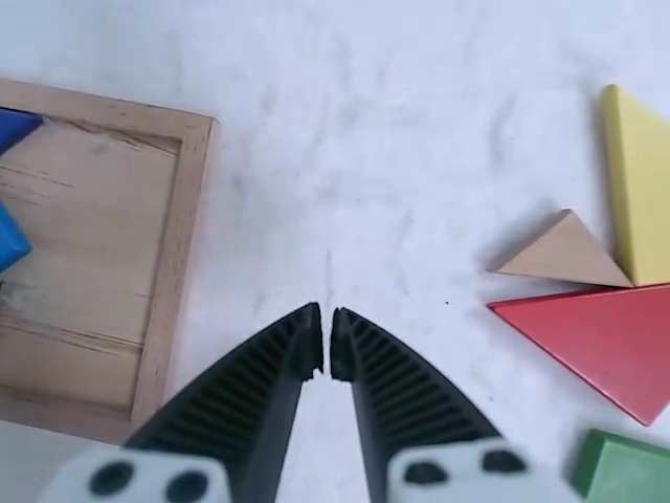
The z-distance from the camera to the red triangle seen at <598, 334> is 158 mm.
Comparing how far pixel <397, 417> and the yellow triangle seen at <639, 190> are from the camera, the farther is the yellow triangle seen at <639, 190>.
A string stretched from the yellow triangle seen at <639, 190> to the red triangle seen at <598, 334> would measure 49 mm.
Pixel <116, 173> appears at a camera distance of 170 mm.
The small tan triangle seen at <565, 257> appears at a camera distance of 156 mm.
